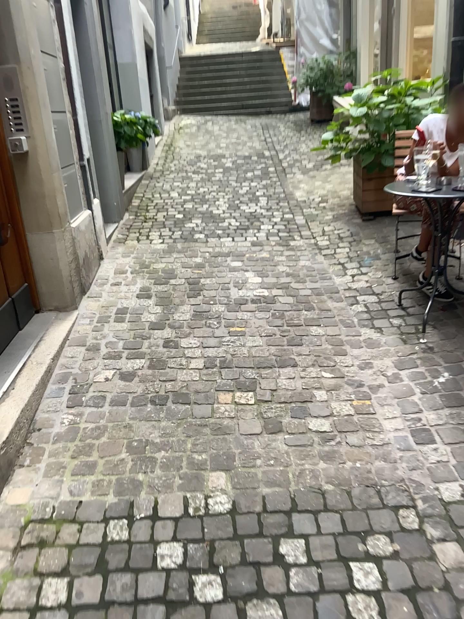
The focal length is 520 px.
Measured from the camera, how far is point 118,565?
159 centimetres

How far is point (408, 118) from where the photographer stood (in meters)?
3.87

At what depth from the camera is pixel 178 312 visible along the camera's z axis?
308 centimetres

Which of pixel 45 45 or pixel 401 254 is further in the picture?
pixel 401 254

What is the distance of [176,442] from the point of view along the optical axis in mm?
2082

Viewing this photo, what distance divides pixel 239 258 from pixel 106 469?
2179 millimetres

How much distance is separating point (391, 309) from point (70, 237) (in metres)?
1.97

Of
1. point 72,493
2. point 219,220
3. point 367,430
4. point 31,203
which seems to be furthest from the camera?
point 219,220

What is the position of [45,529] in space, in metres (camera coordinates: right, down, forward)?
(-0.61, 0.75, 1.71)

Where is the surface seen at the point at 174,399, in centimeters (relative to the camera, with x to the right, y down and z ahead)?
(-26, 43, 234)

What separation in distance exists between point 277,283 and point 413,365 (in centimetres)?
117

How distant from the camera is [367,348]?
8.84 feet

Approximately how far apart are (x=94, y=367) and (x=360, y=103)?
9.23 feet

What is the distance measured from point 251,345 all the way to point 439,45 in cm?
312

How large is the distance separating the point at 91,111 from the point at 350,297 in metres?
2.63

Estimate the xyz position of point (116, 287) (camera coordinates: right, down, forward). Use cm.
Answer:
(-76, -10, 341)

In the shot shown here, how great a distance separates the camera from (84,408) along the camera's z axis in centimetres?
228

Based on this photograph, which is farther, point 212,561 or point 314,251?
point 314,251

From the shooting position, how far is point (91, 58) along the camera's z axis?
4.38m

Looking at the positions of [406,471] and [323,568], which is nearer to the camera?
[323,568]

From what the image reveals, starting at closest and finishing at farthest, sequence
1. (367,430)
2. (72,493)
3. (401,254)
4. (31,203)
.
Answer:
1. (72,493)
2. (367,430)
3. (31,203)
4. (401,254)

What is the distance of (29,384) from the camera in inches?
89.9

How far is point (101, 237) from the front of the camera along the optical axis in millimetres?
4047
